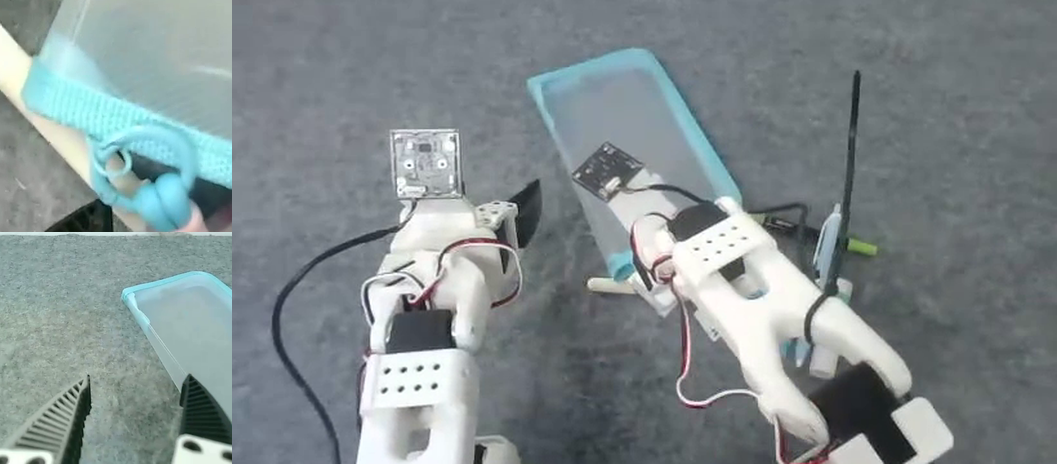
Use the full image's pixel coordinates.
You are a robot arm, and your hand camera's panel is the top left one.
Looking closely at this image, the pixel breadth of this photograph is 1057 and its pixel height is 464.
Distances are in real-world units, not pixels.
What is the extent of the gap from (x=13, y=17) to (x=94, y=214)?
0.202 ft

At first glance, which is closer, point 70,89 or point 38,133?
point 70,89

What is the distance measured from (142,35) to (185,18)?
0.044ft

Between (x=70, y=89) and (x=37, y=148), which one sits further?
(x=37, y=148)

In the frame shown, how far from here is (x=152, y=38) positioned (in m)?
0.129

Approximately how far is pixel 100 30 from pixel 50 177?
0.157ft

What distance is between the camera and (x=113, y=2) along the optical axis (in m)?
0.128

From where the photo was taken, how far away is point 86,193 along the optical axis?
140 millimetres

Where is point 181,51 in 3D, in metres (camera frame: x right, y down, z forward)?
(0.019, -0.019, 0.129)

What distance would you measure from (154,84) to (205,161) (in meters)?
0.030

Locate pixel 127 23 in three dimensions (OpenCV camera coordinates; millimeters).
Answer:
(3, -26, 128)

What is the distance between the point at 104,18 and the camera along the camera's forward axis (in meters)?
0.128

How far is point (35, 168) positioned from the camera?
0.455ft

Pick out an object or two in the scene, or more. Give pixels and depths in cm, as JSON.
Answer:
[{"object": "cream stick", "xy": [21, 75], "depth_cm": 12.7}]

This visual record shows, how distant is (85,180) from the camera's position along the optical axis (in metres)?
0.131

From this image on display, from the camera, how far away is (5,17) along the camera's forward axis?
13.0 centimetres

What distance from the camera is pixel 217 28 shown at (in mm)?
128
